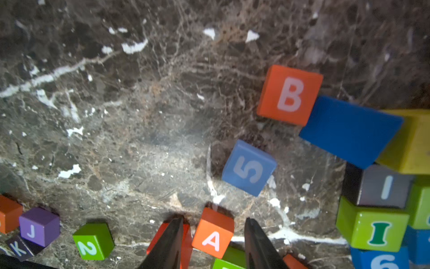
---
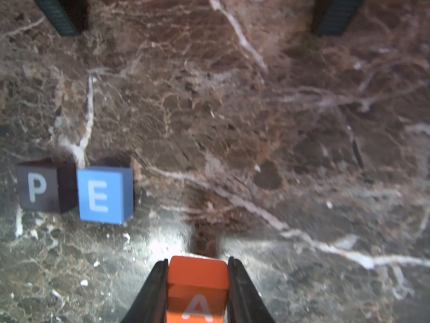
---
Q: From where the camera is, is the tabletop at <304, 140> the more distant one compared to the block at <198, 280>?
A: Yes.
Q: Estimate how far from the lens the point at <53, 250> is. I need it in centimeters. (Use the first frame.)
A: 18.6
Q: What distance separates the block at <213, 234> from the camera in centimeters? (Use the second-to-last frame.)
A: 12.9
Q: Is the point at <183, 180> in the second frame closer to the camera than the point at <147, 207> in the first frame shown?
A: Yes.
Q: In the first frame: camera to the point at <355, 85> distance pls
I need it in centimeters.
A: 10.0
